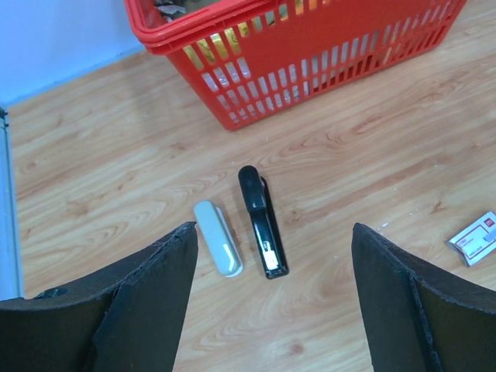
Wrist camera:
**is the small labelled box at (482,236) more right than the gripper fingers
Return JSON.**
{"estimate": true}

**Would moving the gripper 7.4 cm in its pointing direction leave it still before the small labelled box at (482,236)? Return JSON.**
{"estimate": true}

